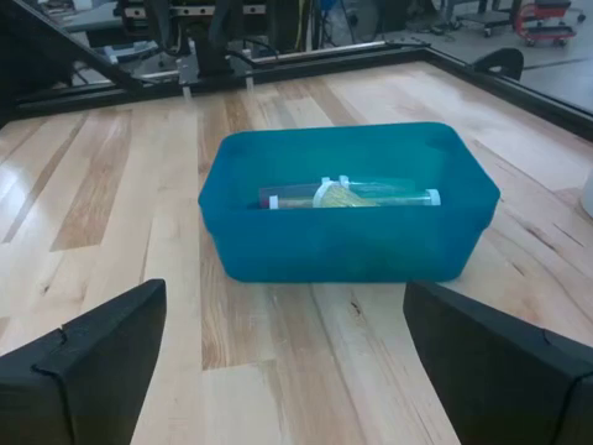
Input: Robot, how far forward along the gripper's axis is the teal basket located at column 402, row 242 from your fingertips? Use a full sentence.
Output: The forward offset of the teal basket located at column 402, row 242 from the gripper's fingertips along the gripper's axis is 13.4 cm.
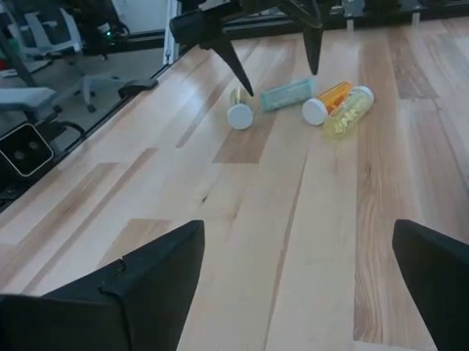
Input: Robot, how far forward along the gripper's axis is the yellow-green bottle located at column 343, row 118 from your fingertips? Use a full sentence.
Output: The forward offset of the yellow-green bottle located at column 343, row 118 from the gripper's fingertips along the gripper's axis is 21.3 cm.
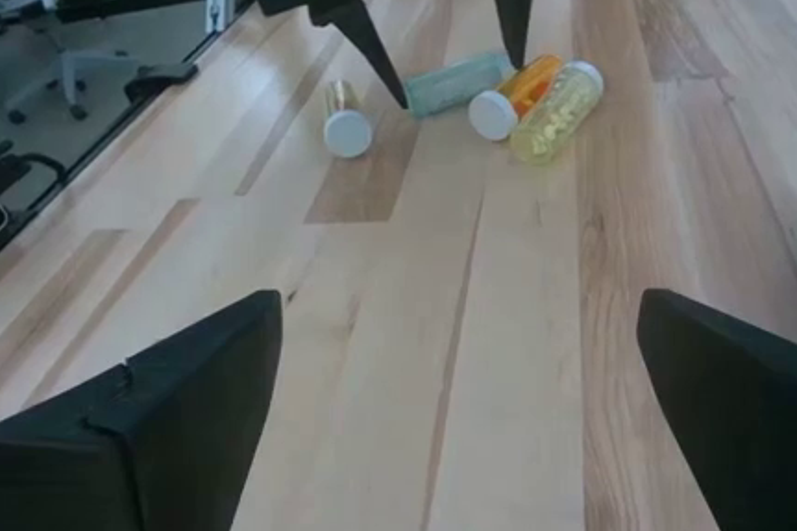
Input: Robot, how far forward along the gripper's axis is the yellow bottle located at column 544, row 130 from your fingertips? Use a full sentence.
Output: The forward offset of the yellow bottle located at column 544, row 130 from the gripper's fingertips along the gripper's axis is 20.6 cm.
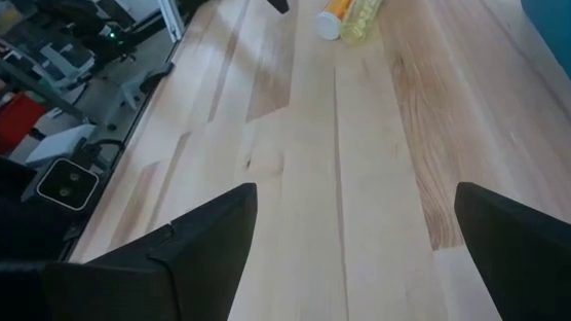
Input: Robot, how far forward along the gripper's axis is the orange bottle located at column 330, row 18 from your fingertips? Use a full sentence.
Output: The forward offset of the orange bottle located at column 330, row 18 from the gripper's fingertips along the gripper's axis is 21.3 cm.
